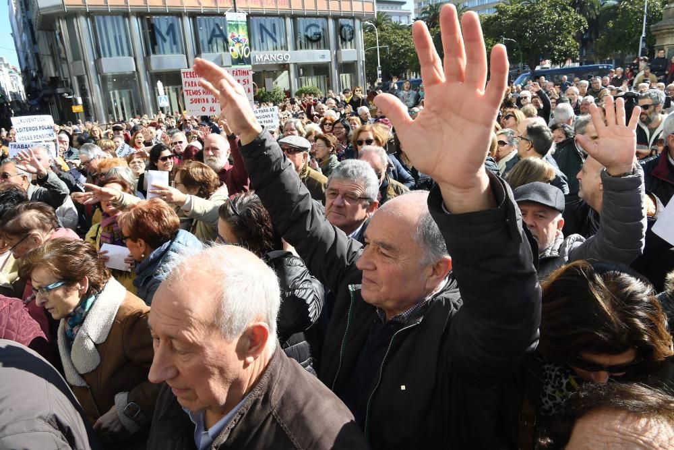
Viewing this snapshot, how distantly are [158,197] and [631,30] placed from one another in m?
63.1

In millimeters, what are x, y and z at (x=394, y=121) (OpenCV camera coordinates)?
(154, -275, 1302)

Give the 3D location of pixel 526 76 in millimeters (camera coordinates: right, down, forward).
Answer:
(7820, -6133, 20172)

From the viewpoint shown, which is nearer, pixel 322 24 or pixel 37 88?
pixel 322 24

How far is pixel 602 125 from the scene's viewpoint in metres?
2.10

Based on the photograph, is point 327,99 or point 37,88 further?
point 37,88

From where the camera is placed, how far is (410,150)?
126 cm

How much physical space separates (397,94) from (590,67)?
11598mm

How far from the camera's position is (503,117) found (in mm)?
7367

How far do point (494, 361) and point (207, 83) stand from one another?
158 cm

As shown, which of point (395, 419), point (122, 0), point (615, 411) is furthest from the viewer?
point (122, 0)

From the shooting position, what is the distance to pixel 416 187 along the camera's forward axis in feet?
17.5

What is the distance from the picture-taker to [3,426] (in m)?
1.39

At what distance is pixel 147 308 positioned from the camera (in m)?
2.34

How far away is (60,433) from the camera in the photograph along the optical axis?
1.49 meters

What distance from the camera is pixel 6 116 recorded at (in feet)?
163

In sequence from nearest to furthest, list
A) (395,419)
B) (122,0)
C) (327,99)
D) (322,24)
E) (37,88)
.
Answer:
(395,419) < (327,99) < (122,0) < (322,24) < (37,88)

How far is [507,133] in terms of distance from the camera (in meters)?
5.56

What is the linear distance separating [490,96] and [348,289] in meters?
1.15

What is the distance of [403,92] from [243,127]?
42.1 feet

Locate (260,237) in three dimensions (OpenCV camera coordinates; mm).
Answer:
(-417, 66, 2660)

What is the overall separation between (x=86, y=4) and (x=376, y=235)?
39.2 meters
